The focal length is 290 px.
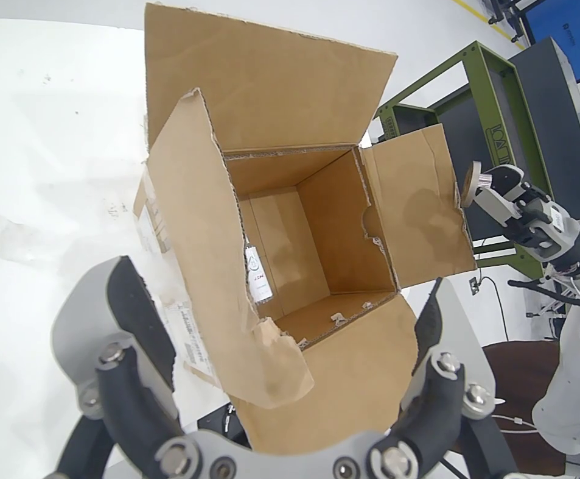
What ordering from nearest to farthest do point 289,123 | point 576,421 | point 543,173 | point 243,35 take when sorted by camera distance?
1. point 243,35
2. point 289,123
3. point 576,421
4. point 543,173

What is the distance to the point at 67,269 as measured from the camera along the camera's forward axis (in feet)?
1.152

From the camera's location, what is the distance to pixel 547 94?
1.123m

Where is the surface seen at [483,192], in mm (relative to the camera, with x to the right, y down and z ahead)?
(231, -57, 347)

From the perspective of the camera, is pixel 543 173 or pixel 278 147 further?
pixel 543 173

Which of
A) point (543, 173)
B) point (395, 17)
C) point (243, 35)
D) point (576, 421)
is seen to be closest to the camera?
point (243, 35)

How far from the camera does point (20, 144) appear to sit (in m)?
0.351

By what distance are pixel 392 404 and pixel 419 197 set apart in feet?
0.967

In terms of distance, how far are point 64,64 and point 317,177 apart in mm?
402

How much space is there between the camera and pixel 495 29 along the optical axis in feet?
12.583

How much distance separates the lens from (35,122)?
1.198 feet

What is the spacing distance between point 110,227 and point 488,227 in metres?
1.397

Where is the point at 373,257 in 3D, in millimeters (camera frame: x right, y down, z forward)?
(130, 28, 455)

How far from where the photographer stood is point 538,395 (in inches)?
28.23

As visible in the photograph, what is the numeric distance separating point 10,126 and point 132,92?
0.542 feet

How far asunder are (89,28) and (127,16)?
0.924 metres

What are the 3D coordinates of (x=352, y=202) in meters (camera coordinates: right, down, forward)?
(0.100, -0.058, 0.470)

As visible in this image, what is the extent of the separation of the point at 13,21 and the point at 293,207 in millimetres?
480

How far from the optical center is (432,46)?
2523 millimetres

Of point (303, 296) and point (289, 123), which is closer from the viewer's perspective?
point (289, 123)

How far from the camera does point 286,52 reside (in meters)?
0.278

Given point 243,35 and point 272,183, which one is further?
point 272,183

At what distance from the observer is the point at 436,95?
2.303 meters
